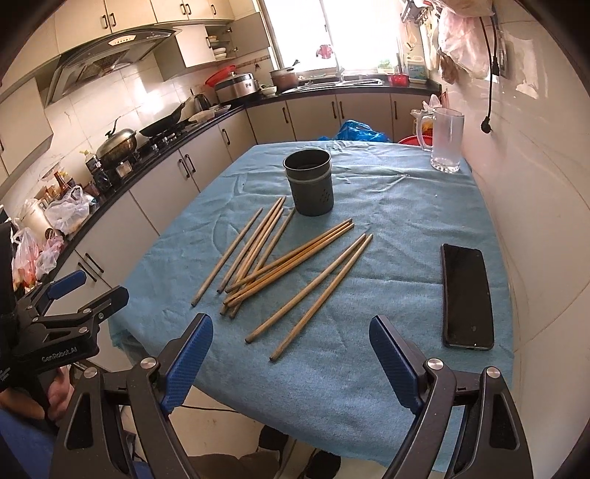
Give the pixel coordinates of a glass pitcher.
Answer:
(444,142)

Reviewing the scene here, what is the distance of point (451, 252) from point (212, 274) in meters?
0.379

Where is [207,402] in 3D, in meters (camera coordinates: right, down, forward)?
(-0.386, 0.687, 0.836)

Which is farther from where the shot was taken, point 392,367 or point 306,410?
point 306,410

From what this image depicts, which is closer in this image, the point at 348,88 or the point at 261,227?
the point at 261,227

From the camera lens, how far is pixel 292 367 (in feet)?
0.767

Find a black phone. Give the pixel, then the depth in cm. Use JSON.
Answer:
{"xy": [466, 294], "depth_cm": 22.8}

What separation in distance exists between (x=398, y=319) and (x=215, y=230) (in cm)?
37.4

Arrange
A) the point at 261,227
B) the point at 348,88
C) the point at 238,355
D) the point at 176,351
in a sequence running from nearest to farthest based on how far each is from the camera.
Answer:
the point at 176,351
the point at 238,355
the point at 261,227
the point at 348,88

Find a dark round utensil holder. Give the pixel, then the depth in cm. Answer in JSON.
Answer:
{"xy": [311, 182], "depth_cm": 35.0}

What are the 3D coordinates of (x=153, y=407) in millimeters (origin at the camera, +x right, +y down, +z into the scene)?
(-45, 50, 51)

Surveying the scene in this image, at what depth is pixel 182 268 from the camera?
0.390 meters

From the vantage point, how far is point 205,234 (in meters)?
0.445

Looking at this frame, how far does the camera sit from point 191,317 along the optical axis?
12.12 inches

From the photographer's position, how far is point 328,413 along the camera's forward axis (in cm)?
18.8

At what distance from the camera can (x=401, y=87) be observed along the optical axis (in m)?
0.999

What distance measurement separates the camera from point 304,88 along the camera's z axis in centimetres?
139.6

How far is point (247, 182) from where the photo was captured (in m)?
0.559

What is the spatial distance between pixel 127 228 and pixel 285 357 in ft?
3.409

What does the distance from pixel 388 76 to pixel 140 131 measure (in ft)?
5.607
